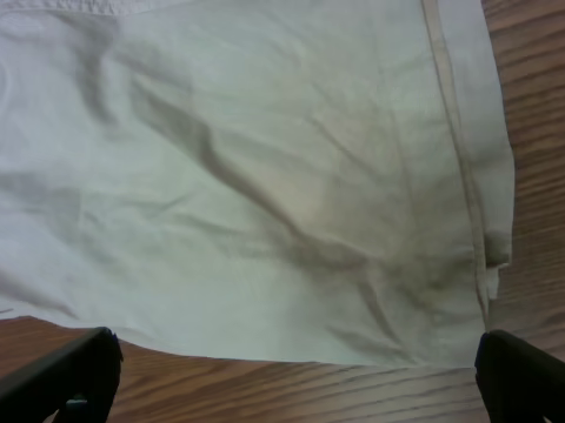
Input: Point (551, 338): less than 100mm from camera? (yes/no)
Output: No
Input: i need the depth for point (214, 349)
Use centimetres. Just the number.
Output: 29.9
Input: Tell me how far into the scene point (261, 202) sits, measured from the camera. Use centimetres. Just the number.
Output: 25.8
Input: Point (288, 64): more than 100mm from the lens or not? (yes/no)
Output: Yes
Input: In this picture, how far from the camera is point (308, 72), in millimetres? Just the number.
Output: 228
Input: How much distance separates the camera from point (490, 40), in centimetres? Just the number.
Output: 19.4
